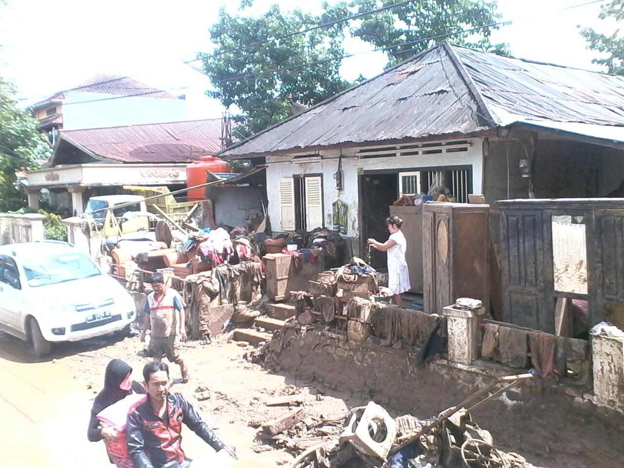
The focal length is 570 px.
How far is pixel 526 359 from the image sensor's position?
250 inches

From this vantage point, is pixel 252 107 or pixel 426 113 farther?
pixel 252 107

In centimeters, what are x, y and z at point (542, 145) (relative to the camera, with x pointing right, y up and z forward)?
(418, 161, 1038)

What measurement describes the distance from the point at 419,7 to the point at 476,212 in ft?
50.6

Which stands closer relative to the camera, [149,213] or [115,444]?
[115,444]

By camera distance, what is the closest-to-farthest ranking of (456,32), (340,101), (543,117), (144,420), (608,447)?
1. (144,420)
2. (608,447)
3. (543,117)
4. (340,101)
5. (456,32)

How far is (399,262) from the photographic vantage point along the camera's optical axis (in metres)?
8.76

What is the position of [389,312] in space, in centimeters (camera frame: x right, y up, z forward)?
(107, -108, 787)

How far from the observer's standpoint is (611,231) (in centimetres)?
592

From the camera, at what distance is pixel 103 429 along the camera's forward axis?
4.04 meters

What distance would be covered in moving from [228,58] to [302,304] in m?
13.3

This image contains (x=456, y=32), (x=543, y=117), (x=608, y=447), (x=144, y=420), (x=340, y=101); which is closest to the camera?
(x=144, y=420)

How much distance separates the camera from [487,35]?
20.4 m

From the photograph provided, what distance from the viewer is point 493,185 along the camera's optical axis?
385 inches

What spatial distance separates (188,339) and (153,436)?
7.22 metres

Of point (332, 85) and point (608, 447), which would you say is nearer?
point (608, 447)

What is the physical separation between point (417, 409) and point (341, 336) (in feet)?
5.29

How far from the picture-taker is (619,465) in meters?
5.59

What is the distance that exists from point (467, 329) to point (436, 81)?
7023mm

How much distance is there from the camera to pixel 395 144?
10398mm

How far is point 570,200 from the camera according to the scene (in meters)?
6.18

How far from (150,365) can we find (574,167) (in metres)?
9.60

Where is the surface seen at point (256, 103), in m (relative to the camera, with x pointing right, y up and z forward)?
(-1.97, 4.64, 20.38)
